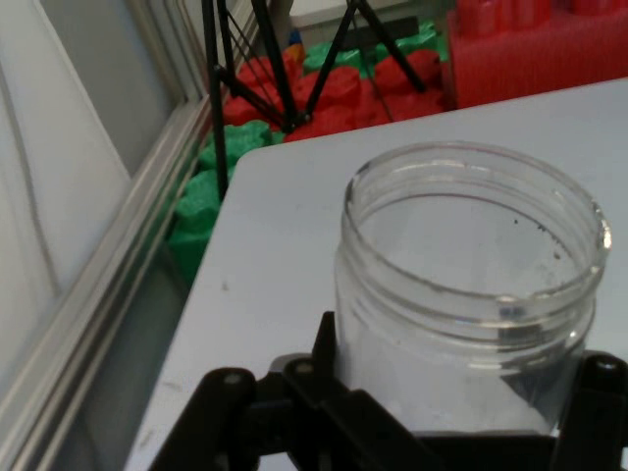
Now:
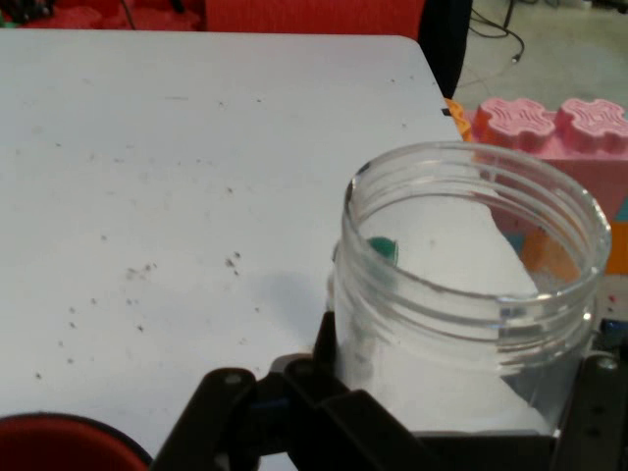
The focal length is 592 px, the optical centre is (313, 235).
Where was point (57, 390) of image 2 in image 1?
out of view
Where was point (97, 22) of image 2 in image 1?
[349, 118]
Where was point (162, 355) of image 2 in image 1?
hidden
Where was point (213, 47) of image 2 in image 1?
[473, 123]
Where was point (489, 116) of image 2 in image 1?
out of view
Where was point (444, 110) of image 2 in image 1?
out of view
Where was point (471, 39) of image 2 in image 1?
out of view
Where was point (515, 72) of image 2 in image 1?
out of view
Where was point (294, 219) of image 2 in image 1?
[622, 289]
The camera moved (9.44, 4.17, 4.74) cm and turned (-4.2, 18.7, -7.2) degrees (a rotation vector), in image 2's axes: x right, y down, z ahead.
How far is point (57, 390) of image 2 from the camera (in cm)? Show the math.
In image 1: out of view, so can't triangulate
Depth by eye ≈ 37.5 cm
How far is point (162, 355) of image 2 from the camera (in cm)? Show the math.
In image 1: hidden, so can't triangulate
Depth by eye ≈ 39.8 cm
